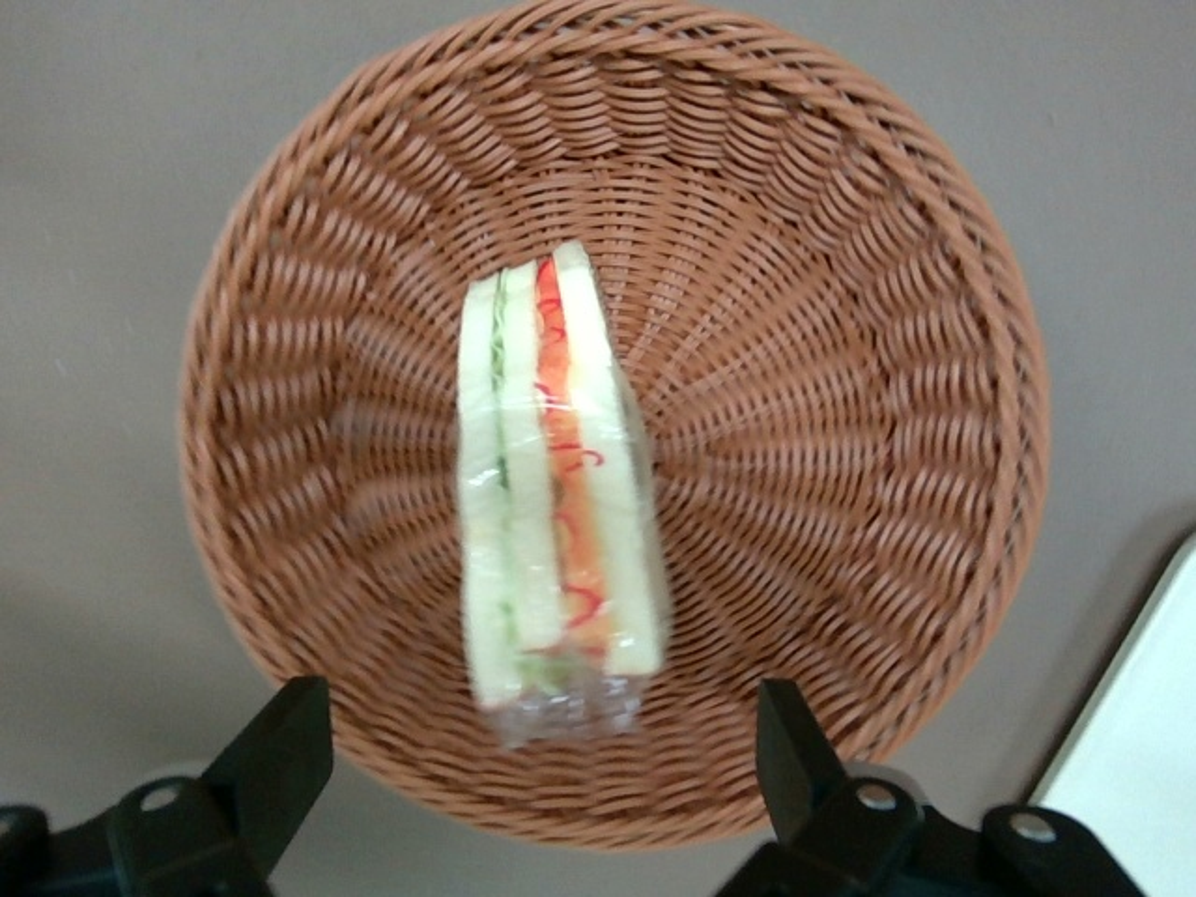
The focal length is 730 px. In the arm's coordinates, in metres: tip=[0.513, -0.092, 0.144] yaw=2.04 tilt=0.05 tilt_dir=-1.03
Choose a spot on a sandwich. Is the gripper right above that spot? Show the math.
Sandwich: pixel (557, 488)
Going straight down, the gripper lands at: (558, 654)
Gap right in the image ≈ -0.002 m
Gap up in the image ≈ 0.037 m
Image right, in the arm's axes = (cos(yaw), sin(yaw)) = (cos(2.04), sin(2.04)) = (-0.452, 0.892)
Image up, in the arm's axes = (-sin(yaw), cos(yaw)) = (-0.892, -0.452)
Move = gap right × image right + gap up × image up = -0.002 × (-0.452, 0.892) + 0.037 × (-0.892, -0.452) = (-0.032, -0.019) m
Target = tip + move = (0.513, -0.092) + (-0.032, -0.019) = (0.481, -0.111) m
Distance to move = √((-0.032)² + (-0.019)²) = 0.037 m
Lined up (within 0.02 m)? 0.037 ≥ 0.02, so no
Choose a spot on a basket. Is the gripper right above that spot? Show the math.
Basket: pixel (841, 374)
Going straight down, the gripper lands at: (558, 654)
Gap right in the image ≈ 0.098 m
Gap up in the image ≈ 0.063 m
Image right, in the arm's axes = (cos(yaw), sin(yaw)) = (cos(2.04), sin(2.04)) = (-0.452, 0.892)
Image up, in the arm's axes = (-sin(yaw), cos(yaw)) = (-0.892, -0.452)
Move = gap right × image right + gap up × image up = 0.098 × (-0.452, 0.892) + 0.063 × (-0.892, -0.452) = (-0.100, 0.059) m
Target = tip + move = (0.513, -0.092) + (-0.100, 0.059) = (0.413, -0.033) m
Distance to move = √((-0.100)² + 0.059²) = 0.116 m
Lined up (within 0.02 m)? 0.116 ≥ 0.02, so no
